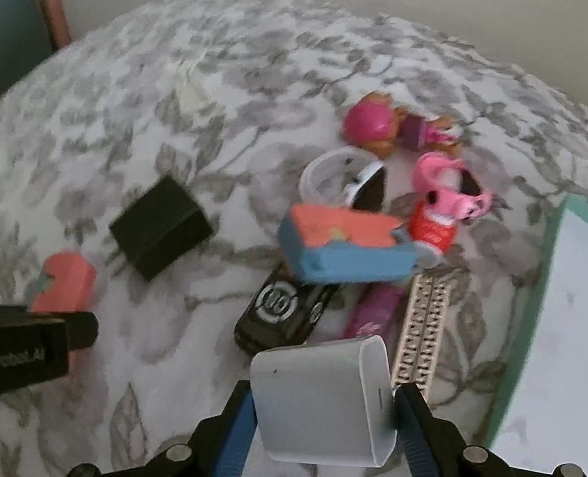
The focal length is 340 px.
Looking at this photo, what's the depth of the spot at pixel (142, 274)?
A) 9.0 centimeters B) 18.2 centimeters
B)
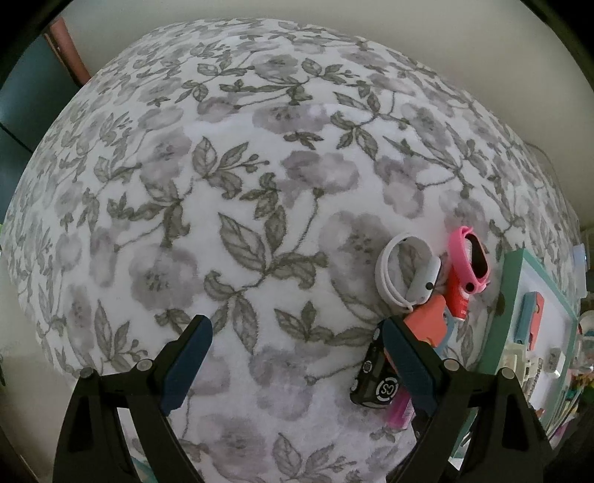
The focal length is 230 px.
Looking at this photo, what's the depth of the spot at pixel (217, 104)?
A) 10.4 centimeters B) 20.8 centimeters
B)
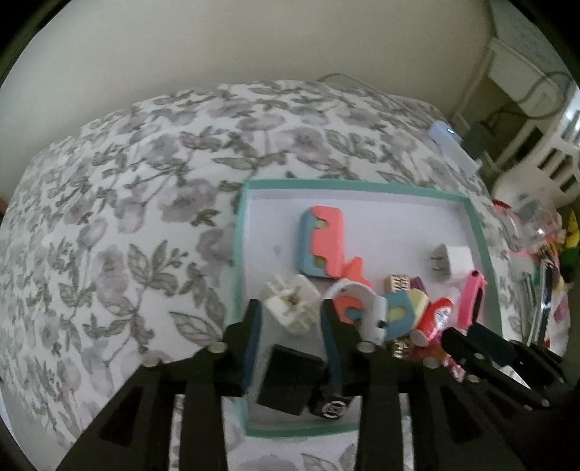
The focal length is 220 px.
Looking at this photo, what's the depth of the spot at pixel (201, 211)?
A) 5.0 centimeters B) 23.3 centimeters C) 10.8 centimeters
B)
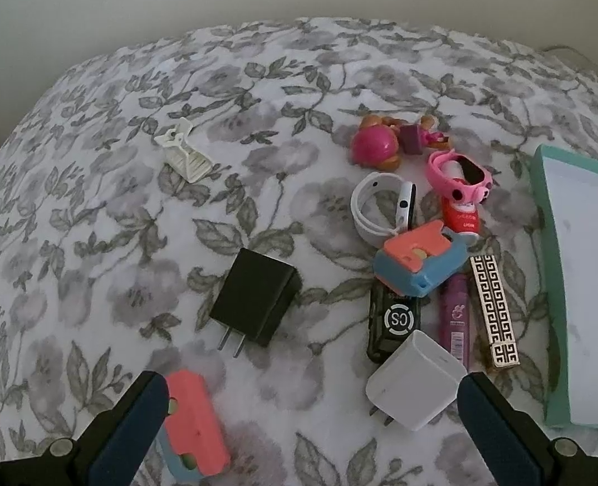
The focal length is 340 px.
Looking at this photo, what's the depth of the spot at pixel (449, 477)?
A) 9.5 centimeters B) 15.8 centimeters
B)
